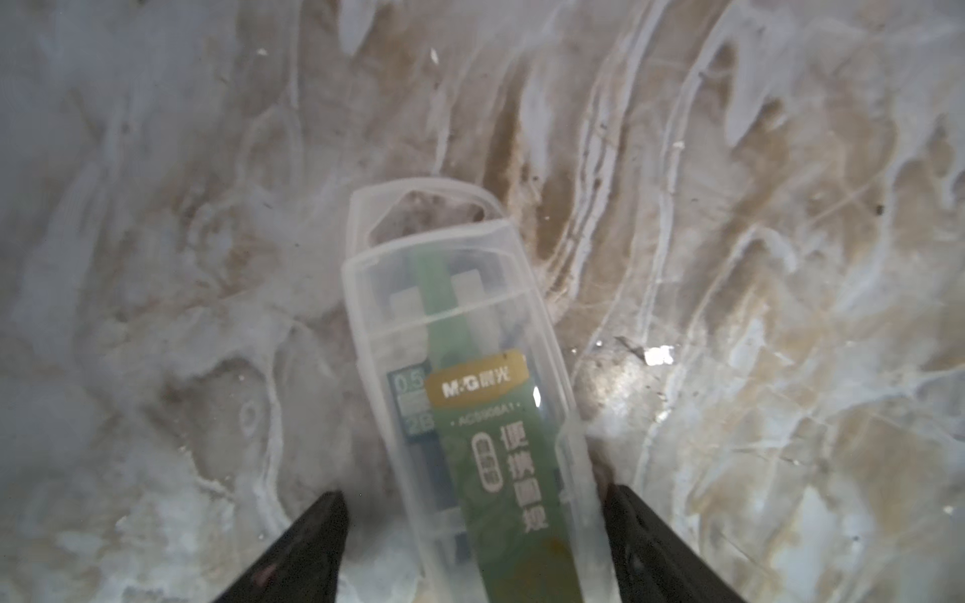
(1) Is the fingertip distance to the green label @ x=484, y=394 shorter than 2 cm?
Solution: No.
